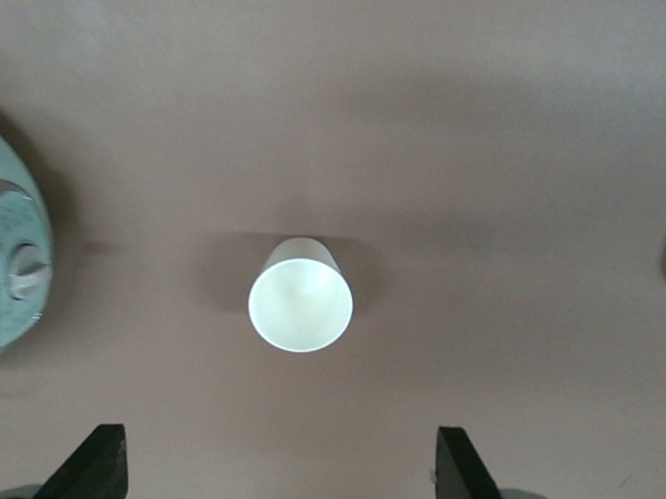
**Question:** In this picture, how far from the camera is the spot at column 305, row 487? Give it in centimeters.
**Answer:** 55.2 cm

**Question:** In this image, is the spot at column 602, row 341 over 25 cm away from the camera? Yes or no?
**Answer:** Yes

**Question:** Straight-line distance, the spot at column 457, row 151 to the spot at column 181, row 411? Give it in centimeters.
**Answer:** 35.7 cm

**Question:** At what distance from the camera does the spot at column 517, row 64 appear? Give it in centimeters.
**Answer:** 42.3 cm

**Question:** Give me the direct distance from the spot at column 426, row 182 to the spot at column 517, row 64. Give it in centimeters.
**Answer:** 11.6 cm

